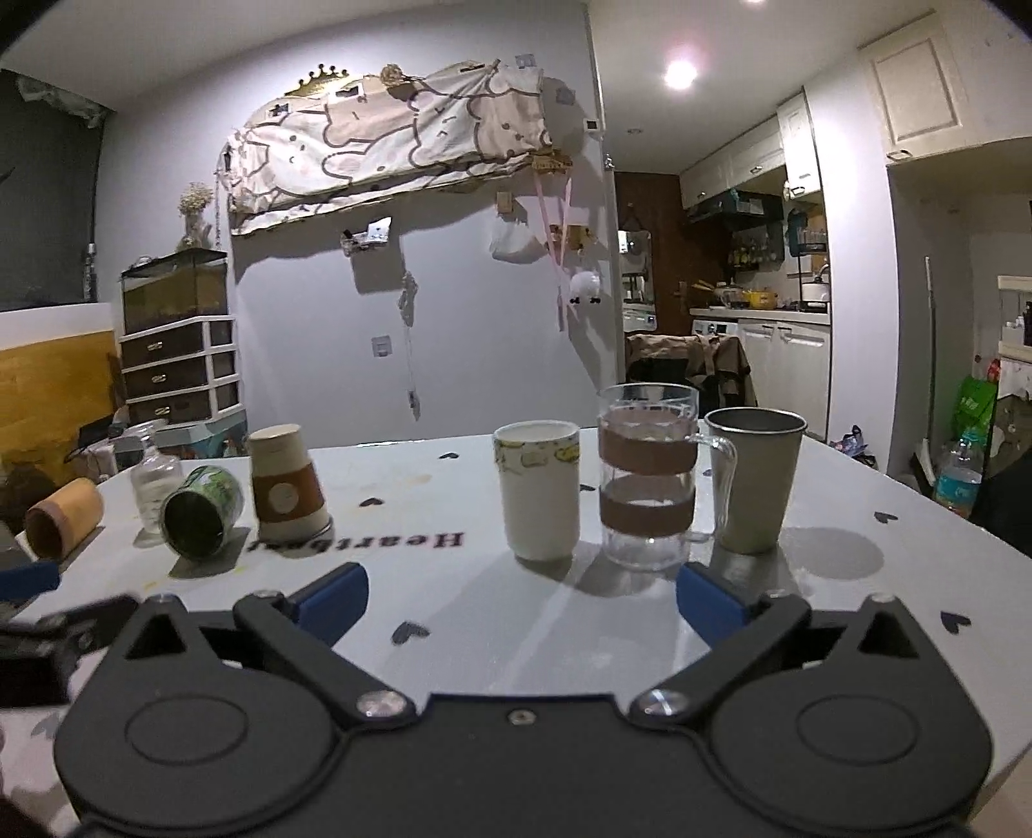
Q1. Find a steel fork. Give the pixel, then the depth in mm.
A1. No steel fork in this image.

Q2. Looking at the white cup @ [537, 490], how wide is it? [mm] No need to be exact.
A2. Approximately 57 mm.

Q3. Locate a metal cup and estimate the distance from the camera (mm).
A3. [754, 480], 313 mm

